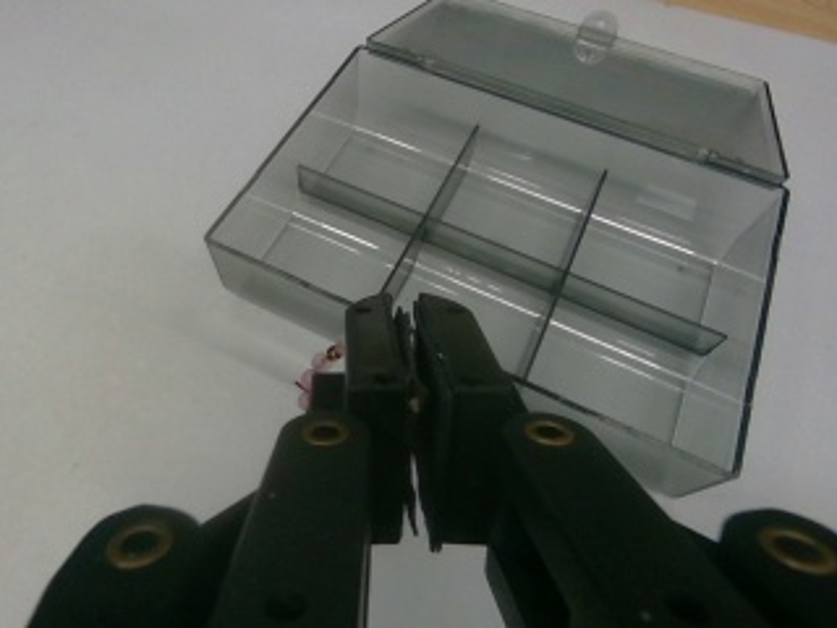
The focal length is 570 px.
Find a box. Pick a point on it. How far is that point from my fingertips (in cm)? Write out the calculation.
Where the fingertips would meet: at (391, 357), depth ≈ 11.2 cm
Box: at (527, 168), depth ≈ 26.3 cm
Forward = object depth - fingertip depth = 26.3 - 11.2 = 15.1 cm
Right of the fingertips ≈ 7.5 cm
Down from the fingertips ≈ -7.6 cm
Total distance = √(forward² + right² + down²) = √(15.1² + 7.5² + (-7.6)²) = 18.5 cm
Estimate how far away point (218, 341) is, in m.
0.23
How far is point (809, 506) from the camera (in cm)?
19.9
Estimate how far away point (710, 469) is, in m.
0.16
